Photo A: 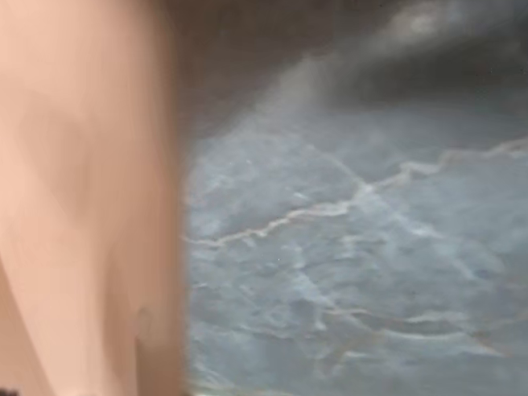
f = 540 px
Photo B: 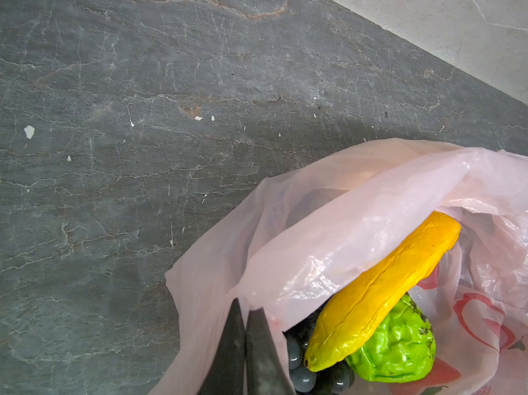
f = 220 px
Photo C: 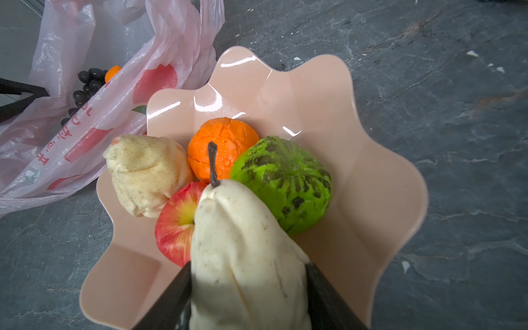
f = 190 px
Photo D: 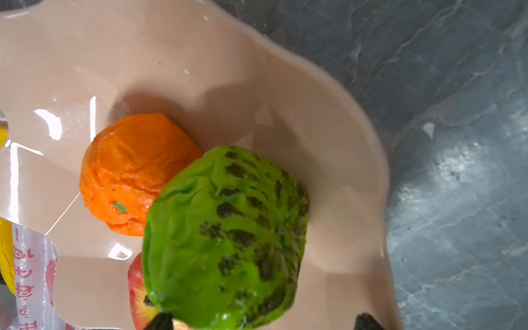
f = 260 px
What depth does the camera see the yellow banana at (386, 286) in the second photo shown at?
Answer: 5.7 inches
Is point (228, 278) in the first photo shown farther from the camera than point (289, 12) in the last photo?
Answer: yes
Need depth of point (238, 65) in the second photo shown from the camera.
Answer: 9.6 inches
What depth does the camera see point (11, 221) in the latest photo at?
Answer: 7.3 inches
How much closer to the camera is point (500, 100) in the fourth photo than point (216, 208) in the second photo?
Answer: 3.5 inches
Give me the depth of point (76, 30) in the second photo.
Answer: 7.3 inches
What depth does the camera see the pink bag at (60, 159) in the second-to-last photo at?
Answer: 8.3 inches
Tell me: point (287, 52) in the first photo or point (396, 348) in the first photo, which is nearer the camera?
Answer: point (287, 52) in the first photo
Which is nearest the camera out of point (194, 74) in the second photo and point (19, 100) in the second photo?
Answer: point (19, 100) in the second photo
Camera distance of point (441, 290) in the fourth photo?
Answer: 5.6 inches
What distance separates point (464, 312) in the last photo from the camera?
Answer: 5.5 inches
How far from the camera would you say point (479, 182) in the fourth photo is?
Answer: 4.6 inches
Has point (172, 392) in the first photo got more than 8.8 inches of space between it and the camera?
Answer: no
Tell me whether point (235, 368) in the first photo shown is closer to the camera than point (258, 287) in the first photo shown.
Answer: no
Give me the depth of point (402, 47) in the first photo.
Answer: 4.0 inches
